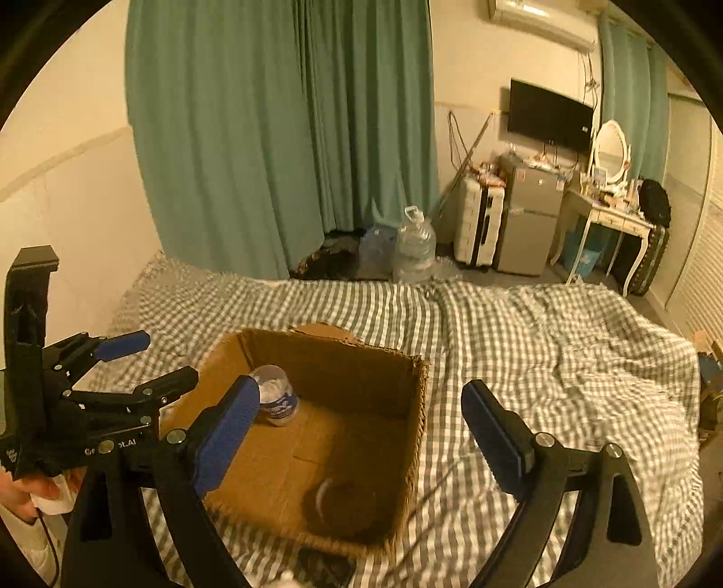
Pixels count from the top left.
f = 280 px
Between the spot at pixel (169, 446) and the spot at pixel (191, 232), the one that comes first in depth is the spot at pixel (169, 446).
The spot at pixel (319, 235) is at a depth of 212.2 cm.
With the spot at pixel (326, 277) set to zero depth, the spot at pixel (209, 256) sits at -72.9 cm.
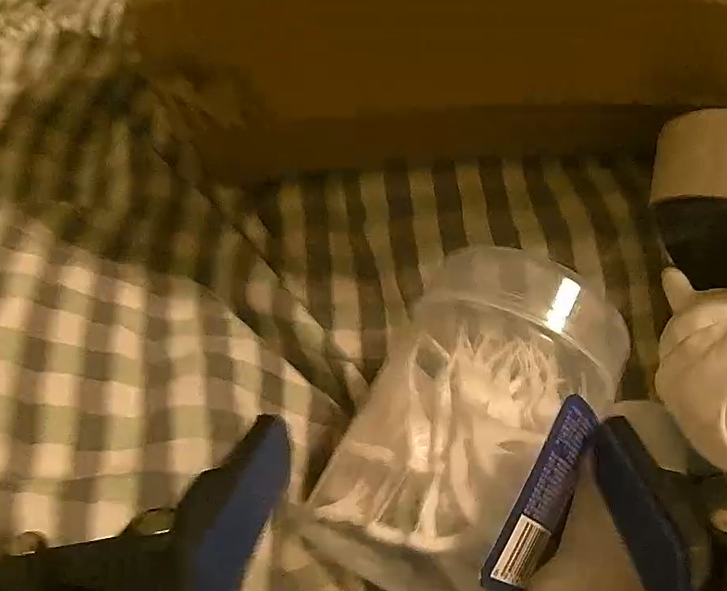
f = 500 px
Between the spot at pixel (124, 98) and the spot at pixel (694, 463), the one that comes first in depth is the spot at pixel (694, 463).
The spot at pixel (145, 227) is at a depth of 16.7 cm.
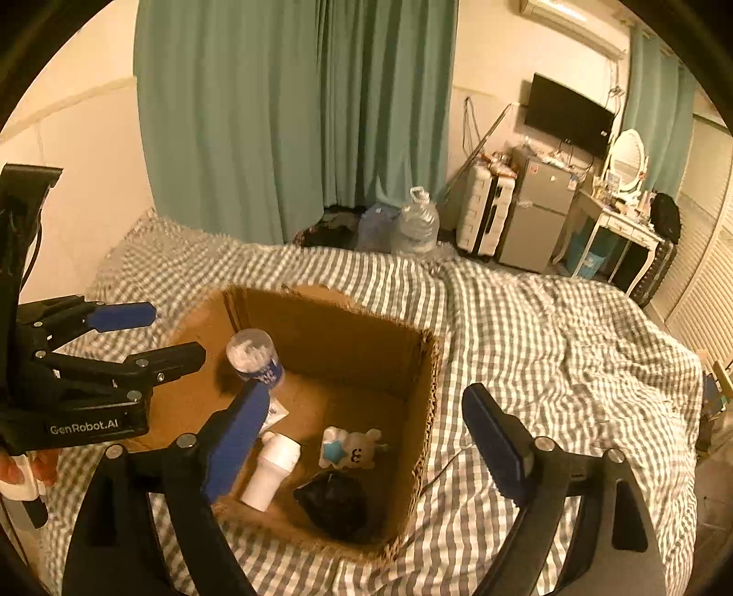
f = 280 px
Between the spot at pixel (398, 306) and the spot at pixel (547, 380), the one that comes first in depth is the spot at pixel (547, 380).
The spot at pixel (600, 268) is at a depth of 173.5 cm.
